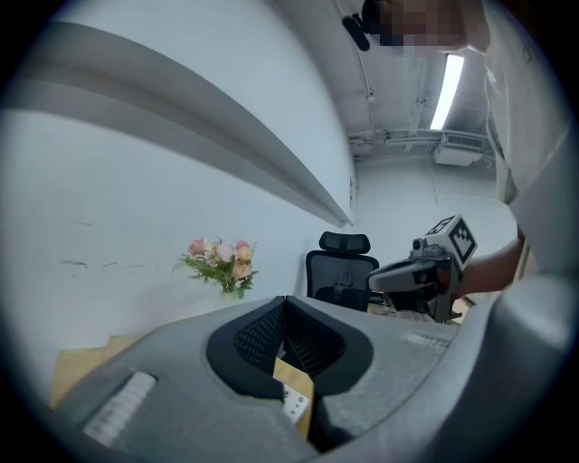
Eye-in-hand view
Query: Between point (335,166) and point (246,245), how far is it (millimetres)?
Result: about 1220 mm
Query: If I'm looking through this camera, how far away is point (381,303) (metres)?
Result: about 2.064 m
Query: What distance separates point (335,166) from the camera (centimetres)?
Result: about 120.4 cm
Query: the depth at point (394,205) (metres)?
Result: about 2.393 m
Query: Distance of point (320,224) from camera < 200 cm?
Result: yes
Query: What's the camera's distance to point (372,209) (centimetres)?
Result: about 262.5 cm
